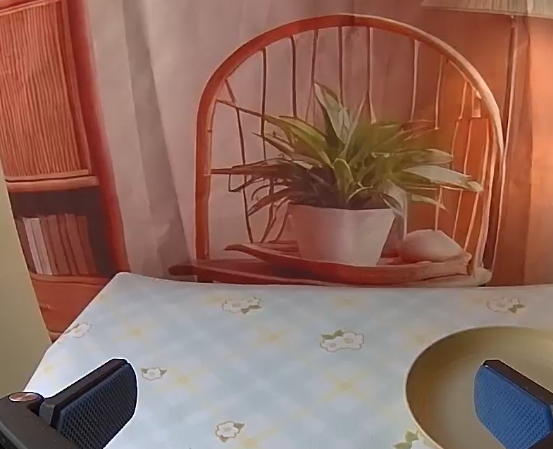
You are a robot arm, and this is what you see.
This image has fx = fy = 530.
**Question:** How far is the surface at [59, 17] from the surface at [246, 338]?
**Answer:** Around 48 centimetres.

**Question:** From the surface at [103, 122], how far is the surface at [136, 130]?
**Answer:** Around 5 centimetres.

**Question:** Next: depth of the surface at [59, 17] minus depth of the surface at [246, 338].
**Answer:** Around 8 centimetres.

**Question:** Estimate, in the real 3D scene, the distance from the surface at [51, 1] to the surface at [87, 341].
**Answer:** Around 45 centimetres.

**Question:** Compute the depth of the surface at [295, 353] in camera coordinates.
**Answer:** Around 52 centimetres.

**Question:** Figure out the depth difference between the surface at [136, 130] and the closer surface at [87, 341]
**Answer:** Around 14 centimetres.

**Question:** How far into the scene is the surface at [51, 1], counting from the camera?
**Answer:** Around 62 centimetres.

